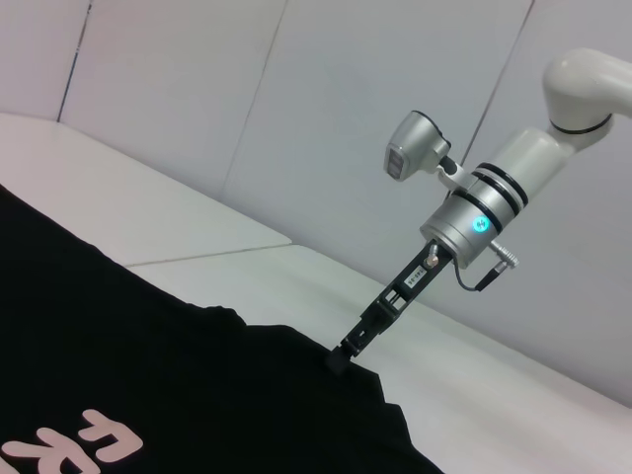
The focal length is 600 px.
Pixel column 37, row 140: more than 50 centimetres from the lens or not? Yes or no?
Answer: yes
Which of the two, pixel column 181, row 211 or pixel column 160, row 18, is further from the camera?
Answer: pixel column 160, row 18
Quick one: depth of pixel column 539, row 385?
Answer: roughly 74.8 centimetres
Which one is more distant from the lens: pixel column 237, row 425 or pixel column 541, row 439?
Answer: pixel column 541, row 439
